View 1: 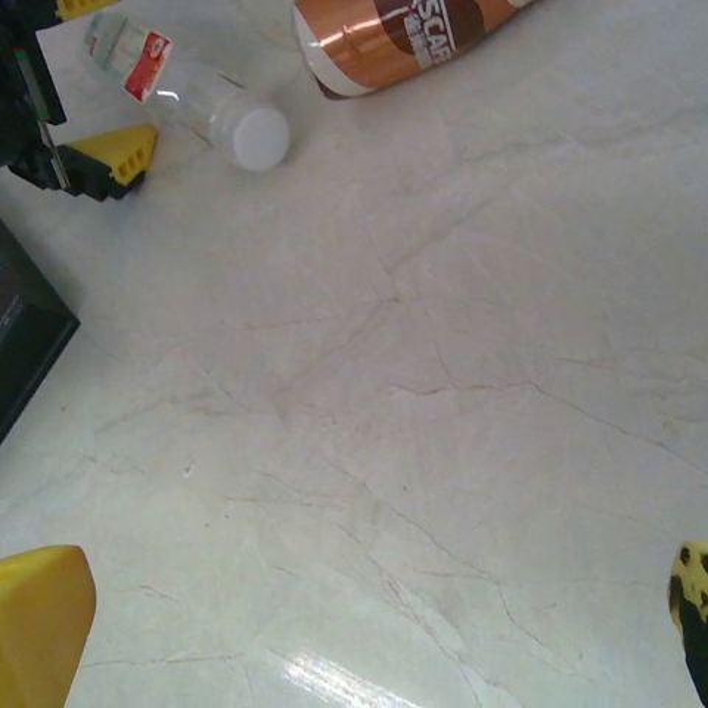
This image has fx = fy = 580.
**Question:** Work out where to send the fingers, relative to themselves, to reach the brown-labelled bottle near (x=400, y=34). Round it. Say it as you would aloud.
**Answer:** right one centimetre, up nine centimetres, forward twenty-six centimetres

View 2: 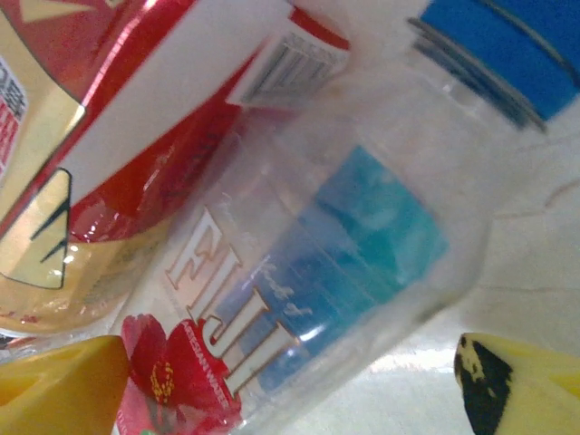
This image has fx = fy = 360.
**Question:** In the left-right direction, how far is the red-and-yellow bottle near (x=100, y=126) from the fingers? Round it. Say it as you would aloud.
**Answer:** left four centimetres

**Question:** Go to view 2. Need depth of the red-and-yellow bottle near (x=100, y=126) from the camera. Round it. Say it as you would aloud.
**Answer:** seven centimetres

